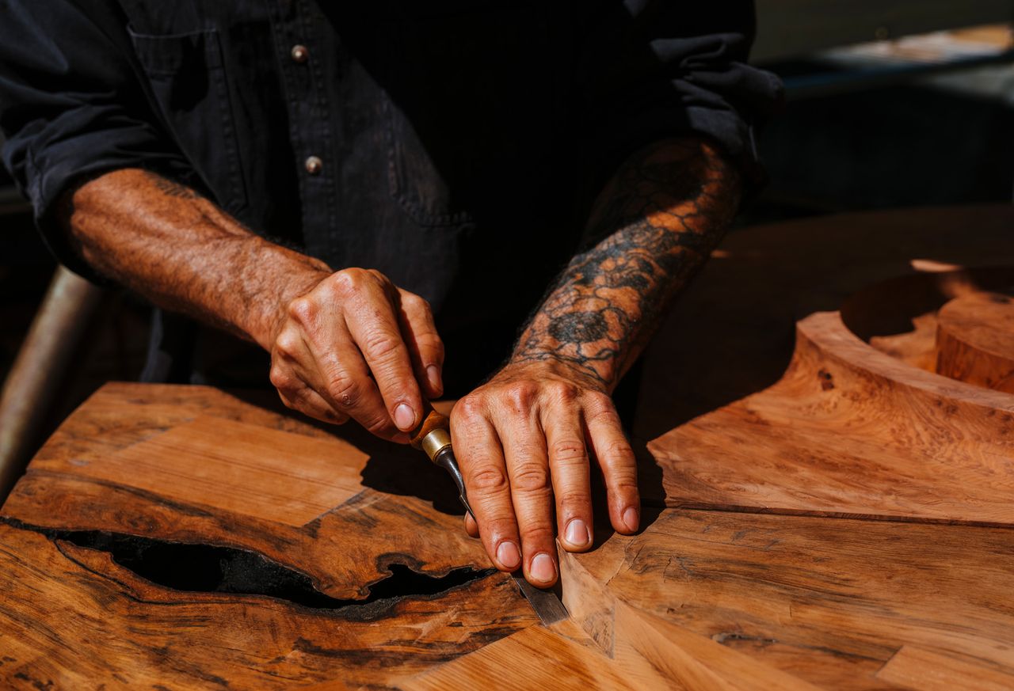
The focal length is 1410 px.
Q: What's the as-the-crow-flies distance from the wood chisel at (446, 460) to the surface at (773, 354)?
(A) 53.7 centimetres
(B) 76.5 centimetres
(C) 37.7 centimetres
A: C
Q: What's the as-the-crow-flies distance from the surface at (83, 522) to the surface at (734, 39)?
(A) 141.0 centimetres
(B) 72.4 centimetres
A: B
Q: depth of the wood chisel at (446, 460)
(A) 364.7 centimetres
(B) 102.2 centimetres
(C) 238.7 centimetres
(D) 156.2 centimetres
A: B
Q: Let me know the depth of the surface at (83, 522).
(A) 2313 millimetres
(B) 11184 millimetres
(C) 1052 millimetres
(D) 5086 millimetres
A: C
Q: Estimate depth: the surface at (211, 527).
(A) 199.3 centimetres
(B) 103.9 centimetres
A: B
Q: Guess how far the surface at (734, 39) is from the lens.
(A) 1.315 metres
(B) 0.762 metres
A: A
